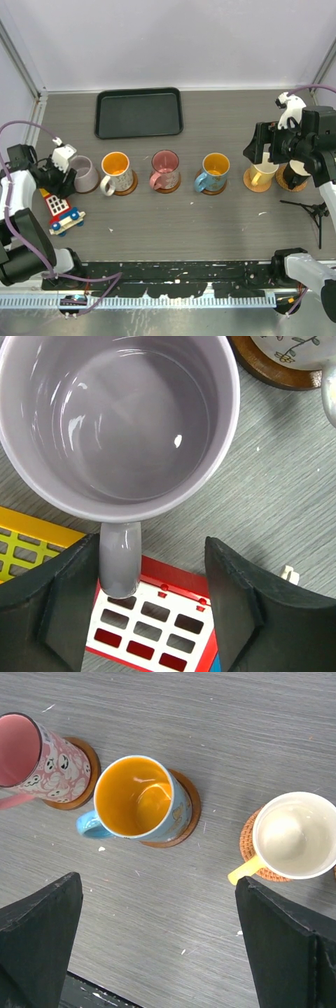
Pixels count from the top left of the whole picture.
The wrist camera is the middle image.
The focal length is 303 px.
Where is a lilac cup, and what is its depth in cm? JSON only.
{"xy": [115, 420], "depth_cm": 14.1}
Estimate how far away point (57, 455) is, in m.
0.133
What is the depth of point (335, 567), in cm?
22.3
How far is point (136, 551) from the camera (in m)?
0.132
